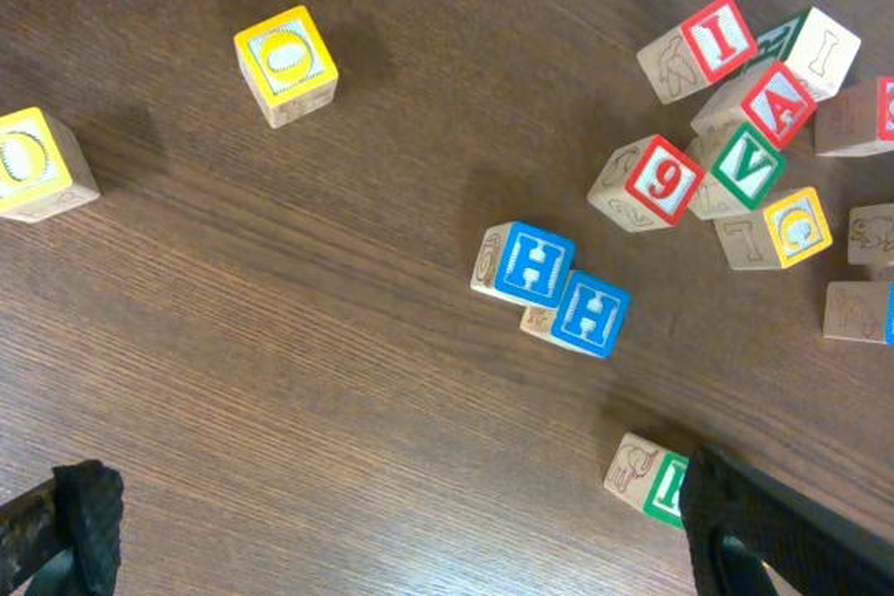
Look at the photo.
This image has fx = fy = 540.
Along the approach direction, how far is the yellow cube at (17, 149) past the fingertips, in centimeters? 12.1 cm
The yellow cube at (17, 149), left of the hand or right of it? Left
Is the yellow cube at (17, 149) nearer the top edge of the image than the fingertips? Yes
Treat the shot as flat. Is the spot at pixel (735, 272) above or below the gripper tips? Above
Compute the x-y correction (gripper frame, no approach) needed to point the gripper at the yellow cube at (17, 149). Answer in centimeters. 12.9 cm to the left / 3.7 cm up
